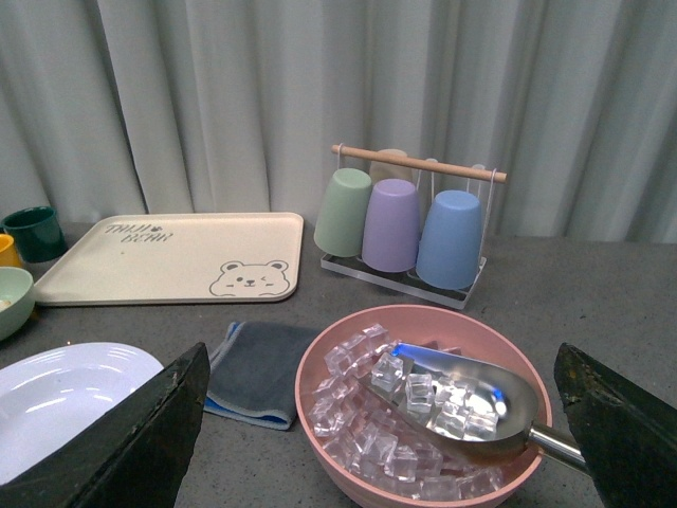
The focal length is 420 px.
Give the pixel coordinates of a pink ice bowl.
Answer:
[330, 456]

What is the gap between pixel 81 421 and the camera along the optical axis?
42.2 cm

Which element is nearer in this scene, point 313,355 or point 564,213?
point 313,355

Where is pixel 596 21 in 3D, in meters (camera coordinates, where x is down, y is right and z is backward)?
(-0.342, 0.370, -0.601)

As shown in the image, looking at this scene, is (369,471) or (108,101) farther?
(108,101)

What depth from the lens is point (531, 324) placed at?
556 mm

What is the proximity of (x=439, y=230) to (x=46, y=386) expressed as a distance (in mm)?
468

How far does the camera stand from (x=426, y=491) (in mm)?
295

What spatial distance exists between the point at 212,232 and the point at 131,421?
2.400ft

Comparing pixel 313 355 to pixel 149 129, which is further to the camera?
pixel 149 129

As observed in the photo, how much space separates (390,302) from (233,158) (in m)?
0.38

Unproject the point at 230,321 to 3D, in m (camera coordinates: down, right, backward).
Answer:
(0.083, -0.146, -0.565)

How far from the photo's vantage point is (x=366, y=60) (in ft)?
2.19

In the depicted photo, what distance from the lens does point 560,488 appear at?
360mm

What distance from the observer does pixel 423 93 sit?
2.169ft

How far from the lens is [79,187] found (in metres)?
0.79

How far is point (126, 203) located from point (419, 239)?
568 mm

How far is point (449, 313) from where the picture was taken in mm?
412
